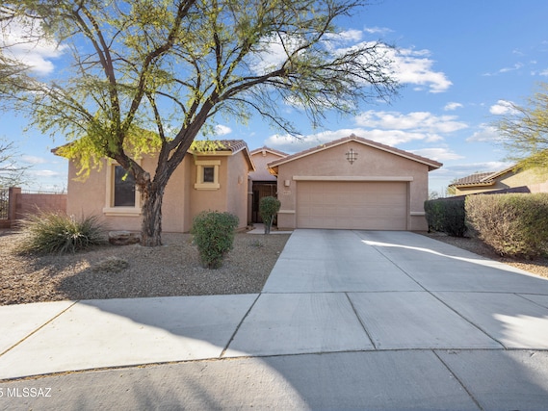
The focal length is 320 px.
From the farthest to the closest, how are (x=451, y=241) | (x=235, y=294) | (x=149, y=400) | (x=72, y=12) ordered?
(x=451, y=241) > (x=72, y=12) > (x=235, y=294) > (x=149, y=400)

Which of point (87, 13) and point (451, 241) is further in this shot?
point (451, 241)

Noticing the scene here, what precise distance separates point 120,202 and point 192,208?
2.69m

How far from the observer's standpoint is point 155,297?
16.5 feet

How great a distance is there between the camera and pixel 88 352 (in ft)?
10.8

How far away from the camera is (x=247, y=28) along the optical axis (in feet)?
22.9

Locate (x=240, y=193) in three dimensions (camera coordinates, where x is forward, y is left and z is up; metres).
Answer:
(15.61, 1.63, 0.56)

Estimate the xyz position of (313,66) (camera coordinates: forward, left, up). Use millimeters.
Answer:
(7423, -913, 3202)

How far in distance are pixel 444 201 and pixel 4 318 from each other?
13.3m

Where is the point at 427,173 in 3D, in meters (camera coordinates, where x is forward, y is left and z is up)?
(14.37, -6.86, 1.42)

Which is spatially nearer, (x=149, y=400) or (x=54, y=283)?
(x=149, y=400)

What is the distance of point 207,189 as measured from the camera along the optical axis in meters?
13.0

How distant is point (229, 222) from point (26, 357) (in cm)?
375

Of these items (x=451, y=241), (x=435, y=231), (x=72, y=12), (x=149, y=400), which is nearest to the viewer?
(x=149, y=400)

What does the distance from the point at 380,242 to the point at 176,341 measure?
882 cm

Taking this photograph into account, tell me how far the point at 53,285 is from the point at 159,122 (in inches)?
183

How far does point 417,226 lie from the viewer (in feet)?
47.0

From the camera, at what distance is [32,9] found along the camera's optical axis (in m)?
6.29

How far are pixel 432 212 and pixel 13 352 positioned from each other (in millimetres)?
13283

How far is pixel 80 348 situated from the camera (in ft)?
11.1

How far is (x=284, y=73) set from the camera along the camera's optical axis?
25.7 ft

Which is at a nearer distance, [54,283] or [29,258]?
[54,283]

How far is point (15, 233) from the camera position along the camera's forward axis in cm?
1128
